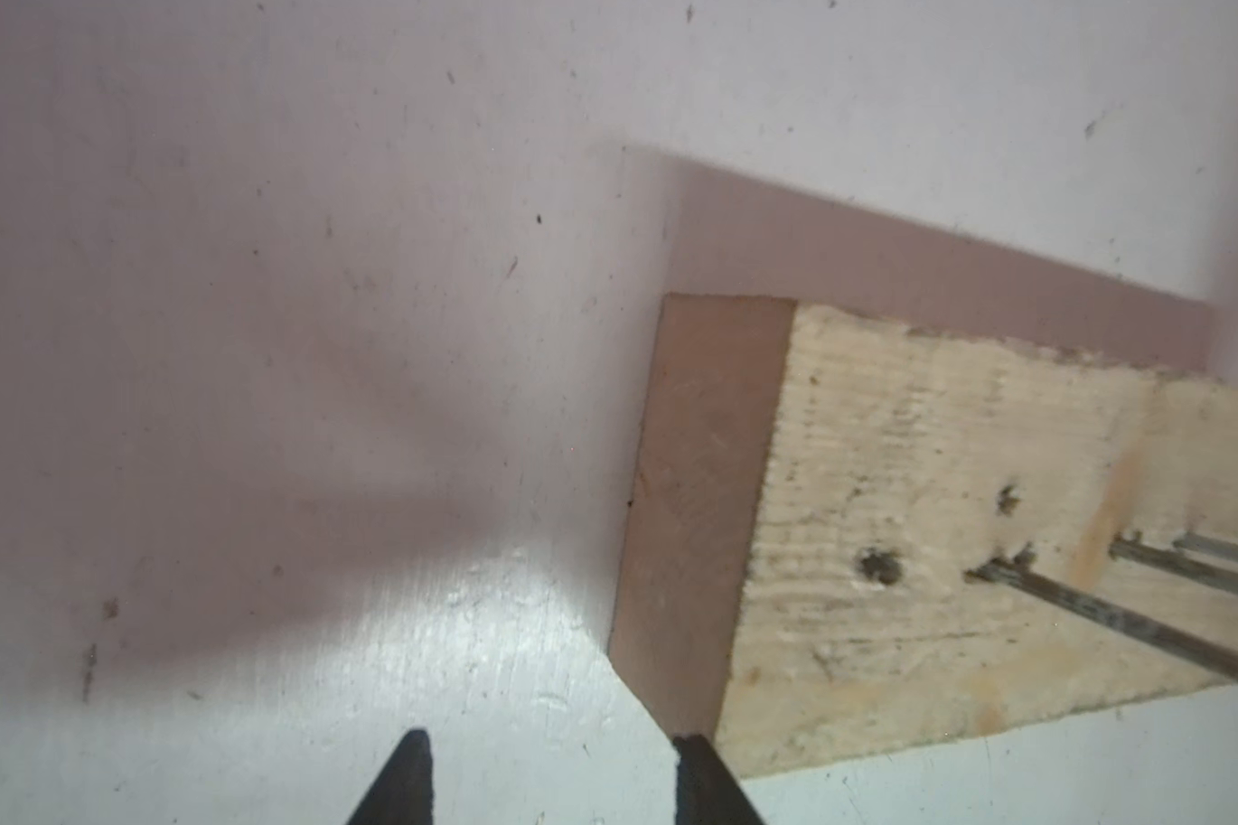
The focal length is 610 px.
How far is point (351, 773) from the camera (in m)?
0.12
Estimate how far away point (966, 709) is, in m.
0.13
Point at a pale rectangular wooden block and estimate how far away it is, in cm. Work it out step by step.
Location: (927, 450)
Opposite edges: (933, 741), (1007, 342)
Apparent span = √((1007 - 933)² + (741 - 342)²) = 406 px
Physical span ≈ 7.7 cm
Depth = focal length · physical span / apparent span = 610 · 7.7 / 406 = 11.6 cm
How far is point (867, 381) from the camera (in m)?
0.10
